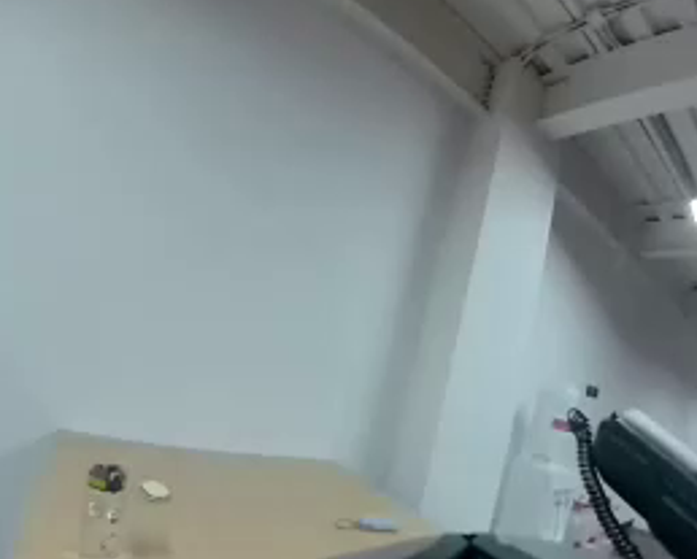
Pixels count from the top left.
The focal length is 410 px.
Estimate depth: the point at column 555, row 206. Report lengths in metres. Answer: approximately 2.215 metres
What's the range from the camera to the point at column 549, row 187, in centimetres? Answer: approximately 184.7 centimetres
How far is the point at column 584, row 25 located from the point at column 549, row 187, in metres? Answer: approximately 0.763 metres
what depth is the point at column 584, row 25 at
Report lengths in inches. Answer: approximately 56.9 inches
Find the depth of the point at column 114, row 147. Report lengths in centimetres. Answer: approximately 116.8 centimetres
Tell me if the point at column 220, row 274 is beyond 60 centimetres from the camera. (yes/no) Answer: yes
